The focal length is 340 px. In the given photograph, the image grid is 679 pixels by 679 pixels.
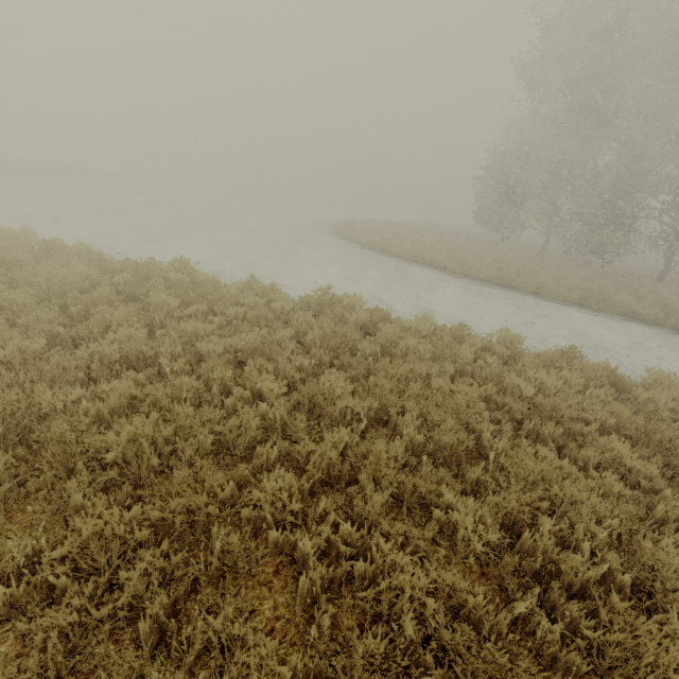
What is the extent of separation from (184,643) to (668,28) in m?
27.9

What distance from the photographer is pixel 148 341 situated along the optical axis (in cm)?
564

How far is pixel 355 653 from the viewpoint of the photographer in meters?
2.08

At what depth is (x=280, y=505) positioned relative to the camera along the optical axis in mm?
3234

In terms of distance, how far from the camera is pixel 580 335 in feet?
35.6

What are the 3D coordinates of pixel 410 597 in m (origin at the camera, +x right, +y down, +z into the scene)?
(0.58, 2.12, 2.79)

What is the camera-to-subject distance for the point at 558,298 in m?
14.5

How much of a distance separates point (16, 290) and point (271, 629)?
796 centimetres

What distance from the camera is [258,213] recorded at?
29.3 metres

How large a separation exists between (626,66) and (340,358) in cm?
2347

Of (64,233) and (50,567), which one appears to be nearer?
(50,567)

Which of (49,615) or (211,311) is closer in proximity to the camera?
(49,615)

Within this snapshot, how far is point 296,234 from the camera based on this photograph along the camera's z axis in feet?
69.2

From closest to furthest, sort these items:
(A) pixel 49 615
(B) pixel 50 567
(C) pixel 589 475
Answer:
1. (A) pixel 49 615
2. (B) pixel 50 567
3. (C) pixel 589 475

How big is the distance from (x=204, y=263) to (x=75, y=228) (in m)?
7.46

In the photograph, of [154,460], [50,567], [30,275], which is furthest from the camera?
[30,275]

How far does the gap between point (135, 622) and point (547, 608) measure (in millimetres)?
3343

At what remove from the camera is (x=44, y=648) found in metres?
2.12

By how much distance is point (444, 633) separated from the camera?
7.92ft

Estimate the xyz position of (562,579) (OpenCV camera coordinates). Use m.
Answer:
(1.97, 2.12, 2.99)

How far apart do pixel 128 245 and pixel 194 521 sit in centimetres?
1362

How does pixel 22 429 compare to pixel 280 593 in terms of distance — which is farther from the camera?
pixel 22 429
